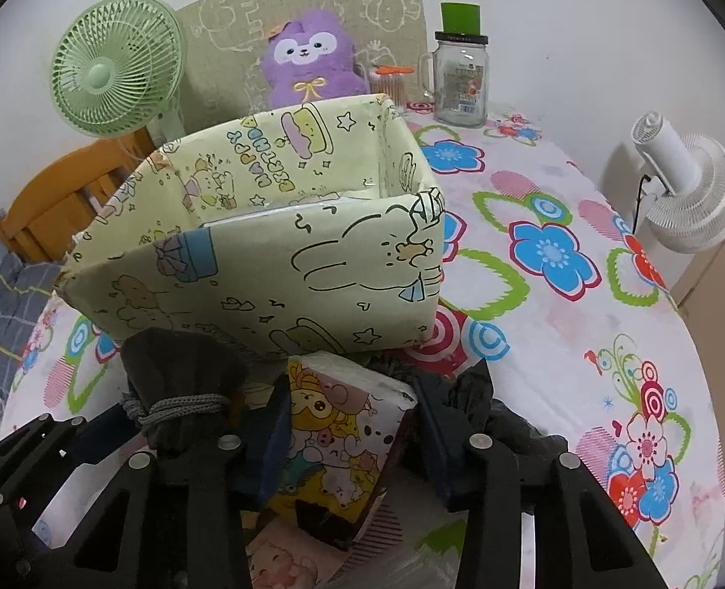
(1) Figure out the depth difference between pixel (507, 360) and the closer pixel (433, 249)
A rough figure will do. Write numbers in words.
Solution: two inches
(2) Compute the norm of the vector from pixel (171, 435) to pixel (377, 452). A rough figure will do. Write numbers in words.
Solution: three inches
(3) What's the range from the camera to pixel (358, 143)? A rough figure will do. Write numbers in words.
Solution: eight inches
